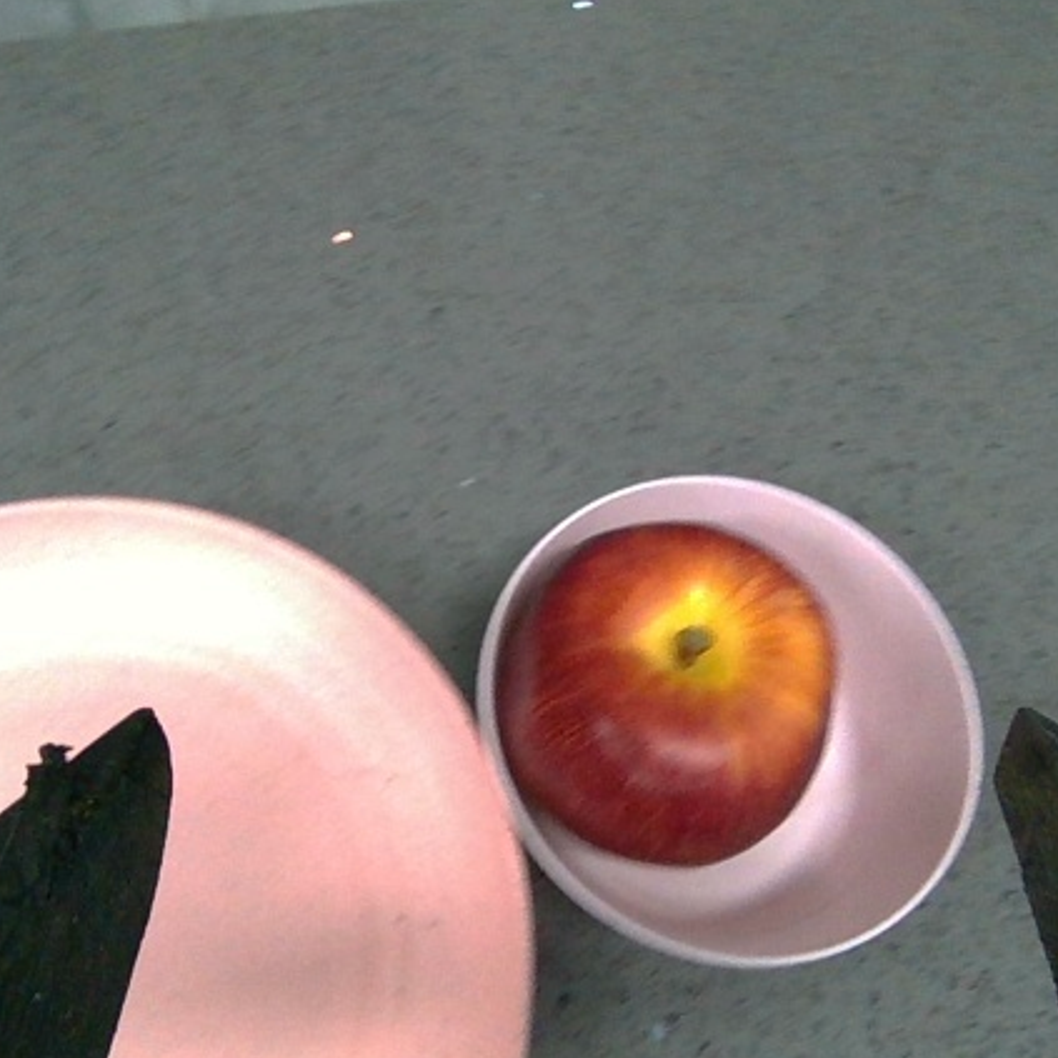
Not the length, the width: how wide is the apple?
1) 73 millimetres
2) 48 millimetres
1
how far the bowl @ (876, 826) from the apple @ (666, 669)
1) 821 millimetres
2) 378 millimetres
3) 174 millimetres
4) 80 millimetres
4
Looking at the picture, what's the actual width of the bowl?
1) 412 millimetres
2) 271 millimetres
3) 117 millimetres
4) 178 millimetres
3
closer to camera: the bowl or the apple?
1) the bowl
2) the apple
2
